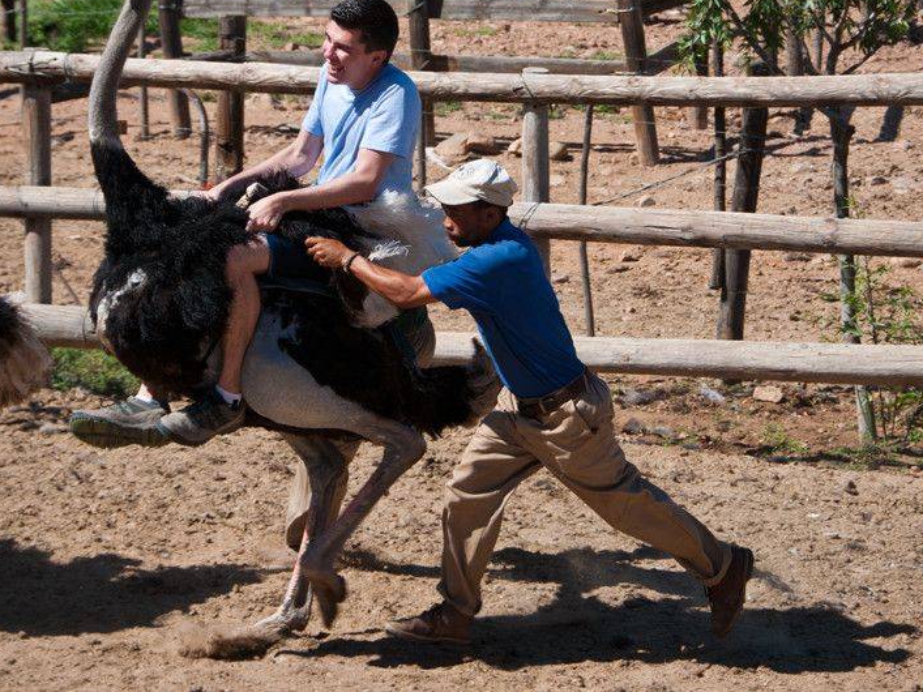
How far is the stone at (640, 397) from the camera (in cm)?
1330.5
